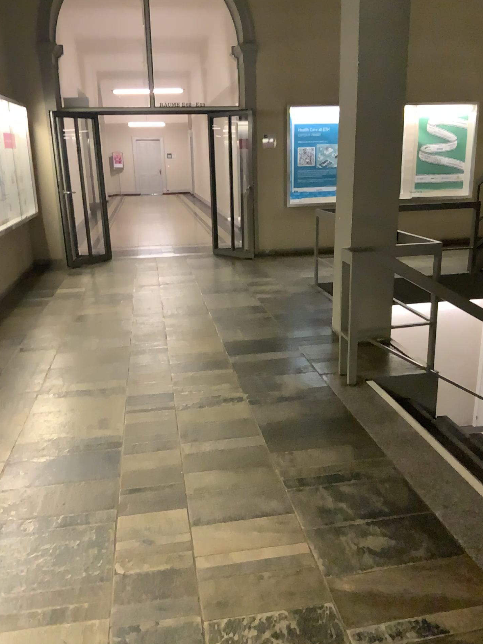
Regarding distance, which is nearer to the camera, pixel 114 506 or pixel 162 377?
pixel 114 506

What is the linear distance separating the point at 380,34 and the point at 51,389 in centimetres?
336

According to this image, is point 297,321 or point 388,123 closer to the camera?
point 388,123

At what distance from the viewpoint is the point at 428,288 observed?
11.7ft

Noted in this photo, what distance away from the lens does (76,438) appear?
9.88ft

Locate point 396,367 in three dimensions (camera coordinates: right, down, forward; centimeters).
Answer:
(109, 32, 381)

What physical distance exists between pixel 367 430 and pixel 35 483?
68.9 inches

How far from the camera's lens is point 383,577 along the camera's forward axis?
1977 mm

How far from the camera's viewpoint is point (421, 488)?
248 cm

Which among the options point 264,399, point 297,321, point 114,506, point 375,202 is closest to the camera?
point 114,506

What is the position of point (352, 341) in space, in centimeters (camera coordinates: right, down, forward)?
(81, 14, 395)

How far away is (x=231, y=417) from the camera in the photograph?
3.21 m

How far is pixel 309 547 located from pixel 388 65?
131 inches

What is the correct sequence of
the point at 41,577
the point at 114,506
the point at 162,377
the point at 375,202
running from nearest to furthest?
the point at 41,577 → the point at 114,506 → the point at 162,377 → the point at 375,202

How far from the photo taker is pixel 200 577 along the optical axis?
1993 millimetres

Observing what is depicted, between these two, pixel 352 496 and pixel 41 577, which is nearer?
pixel 41 577

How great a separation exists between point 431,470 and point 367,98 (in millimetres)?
2668

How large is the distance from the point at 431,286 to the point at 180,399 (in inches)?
70.6

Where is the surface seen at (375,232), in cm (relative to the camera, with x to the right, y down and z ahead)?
(102, -68, 410)

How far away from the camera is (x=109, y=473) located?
8.76 feet

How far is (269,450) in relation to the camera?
9.36ft

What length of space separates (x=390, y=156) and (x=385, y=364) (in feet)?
5.10

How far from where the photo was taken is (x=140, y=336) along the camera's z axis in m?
4.65
